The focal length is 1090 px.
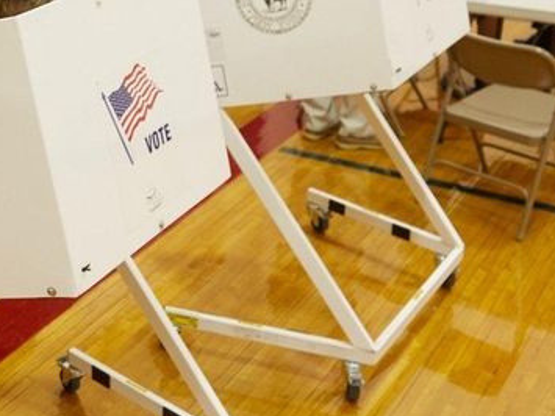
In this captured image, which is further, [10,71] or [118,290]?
[118,290]

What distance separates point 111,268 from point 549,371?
1776mm

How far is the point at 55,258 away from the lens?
1.98 m

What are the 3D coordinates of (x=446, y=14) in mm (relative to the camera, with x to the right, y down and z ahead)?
(527, -604, 3419)

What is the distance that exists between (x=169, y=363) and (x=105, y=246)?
1.31m

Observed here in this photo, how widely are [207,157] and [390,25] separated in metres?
0.89

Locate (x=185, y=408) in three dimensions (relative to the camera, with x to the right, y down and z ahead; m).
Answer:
(-0.26, 0.57, 3.13)

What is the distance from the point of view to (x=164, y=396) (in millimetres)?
3182

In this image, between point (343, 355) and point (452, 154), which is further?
point (452, 154)

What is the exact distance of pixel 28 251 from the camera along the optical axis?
6.54 ft

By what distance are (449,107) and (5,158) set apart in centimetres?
275

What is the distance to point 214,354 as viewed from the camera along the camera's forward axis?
339 cm

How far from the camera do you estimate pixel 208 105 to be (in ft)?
7.89

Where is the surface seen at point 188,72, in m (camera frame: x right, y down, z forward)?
(-0.19, -0.29, 2.32)

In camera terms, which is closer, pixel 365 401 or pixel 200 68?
pixel 200 68

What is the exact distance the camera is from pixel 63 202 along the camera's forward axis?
6.37 feet

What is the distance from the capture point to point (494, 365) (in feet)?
11.2

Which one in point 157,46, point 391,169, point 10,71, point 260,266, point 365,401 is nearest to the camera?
point 10,71

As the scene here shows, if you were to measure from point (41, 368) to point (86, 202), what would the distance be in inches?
54.2

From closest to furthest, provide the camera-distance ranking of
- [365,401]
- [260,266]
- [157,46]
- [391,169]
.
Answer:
1. [157,46]
2. [365,401]
3. [260,266]
4. [391,169]

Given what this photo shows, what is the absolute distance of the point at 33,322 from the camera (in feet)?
11.3

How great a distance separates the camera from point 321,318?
3.61 meters

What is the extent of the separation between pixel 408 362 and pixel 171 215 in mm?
1370
